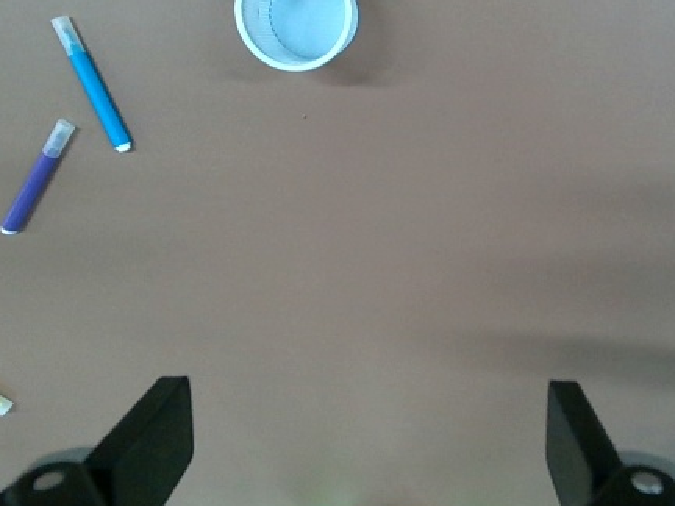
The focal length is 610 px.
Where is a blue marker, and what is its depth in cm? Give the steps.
Location: (63, 25)
Opposite edges: (59, 18), (125, 151)
Size in pixels = √((125 − 59)² + (151 − 18)²) = 148 px
Real size ≈ 13.4 cm
Distance = focal length × real size ÷ size in pixels = 610 × 13.4 ÷ 148 = 55.2 cm
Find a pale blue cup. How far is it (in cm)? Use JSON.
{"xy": [296, 5], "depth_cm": 55.0}
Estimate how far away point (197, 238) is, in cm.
60.6
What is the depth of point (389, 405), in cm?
65.0
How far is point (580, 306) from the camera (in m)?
0.624
